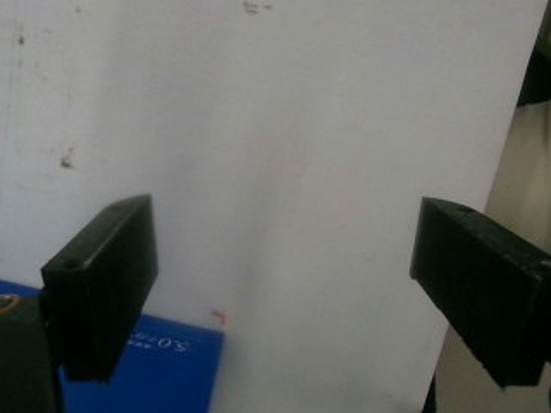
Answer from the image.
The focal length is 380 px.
Operator: Compute the depth of the spot at [309, 202] in camera coordinates. I need it in centimetres.
Robot: 22.9 cm
Operator: Compute the depth of the spot at [100, 160] in camera coordinates. I need it in centimetres.
Robot: 22.1 cm
Operator: Compute the depth of the spot at [295, 302] in camera coordinates. I need it in centimetres.
Robot: 23.7 cm
Operator: Compute the depth of the spot at [377, 241] in camera coordinates. I need it in centimetres.
Robot: 23.4 cm
Operator: Compute the depth of the spot at [40, 36] in camera coordinates. I need it in centimetres.
Robot: 21.0 cm
Operator: Compute the depth of the spot at [7, 114] in camera coordinates. I need it in centimetres.
Robot: 21.5 cm
Operator: From the camera, how far is the spot at [198, 54], in centimetres?
Robot: 21.4 cm
